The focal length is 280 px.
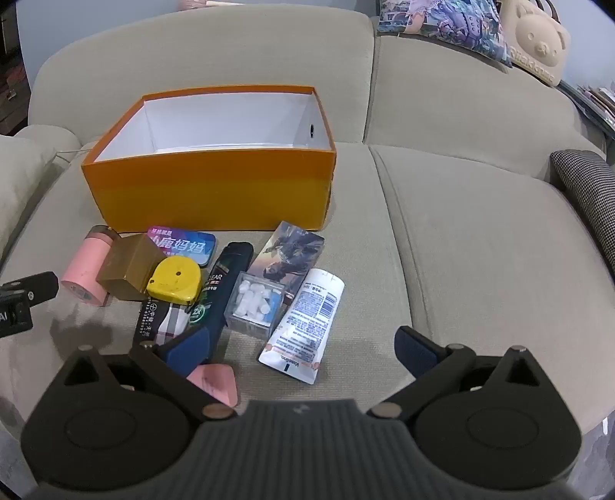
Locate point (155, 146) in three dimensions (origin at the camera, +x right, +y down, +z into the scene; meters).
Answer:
(-0.291, -0.220, 0.477)

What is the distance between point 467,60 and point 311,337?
2.299 feet

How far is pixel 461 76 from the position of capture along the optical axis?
517 millimetres

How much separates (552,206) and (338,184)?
58.8 centimetres

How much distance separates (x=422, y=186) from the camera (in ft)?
1.652

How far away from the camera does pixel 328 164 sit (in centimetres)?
30.4

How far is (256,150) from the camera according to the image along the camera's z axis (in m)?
0.281

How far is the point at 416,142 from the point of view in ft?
2.014

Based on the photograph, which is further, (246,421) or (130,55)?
(130,55)

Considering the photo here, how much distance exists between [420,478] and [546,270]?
56.4cm

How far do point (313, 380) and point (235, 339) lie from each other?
3.64 inches

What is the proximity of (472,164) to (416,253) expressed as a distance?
373 mm

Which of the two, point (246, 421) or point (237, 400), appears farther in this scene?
point (237, 400)

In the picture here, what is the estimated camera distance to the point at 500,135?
590mm

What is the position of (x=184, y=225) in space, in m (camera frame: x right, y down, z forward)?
(-0.161, -0.045, 0.360)

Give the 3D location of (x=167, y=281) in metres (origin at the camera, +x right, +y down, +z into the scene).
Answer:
(-0.146, 0.022, 0.282)

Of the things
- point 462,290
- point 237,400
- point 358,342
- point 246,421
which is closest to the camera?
point 246,421

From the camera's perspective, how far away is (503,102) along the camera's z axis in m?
0.540

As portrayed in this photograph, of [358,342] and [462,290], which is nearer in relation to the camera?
[358,342]

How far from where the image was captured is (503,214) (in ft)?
1.597

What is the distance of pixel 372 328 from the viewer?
32.6cm

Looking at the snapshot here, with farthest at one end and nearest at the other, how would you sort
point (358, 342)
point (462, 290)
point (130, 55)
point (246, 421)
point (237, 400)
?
point (130, 55), point (462, 290), point (358, 342), point (237, 400), point (246, 421)
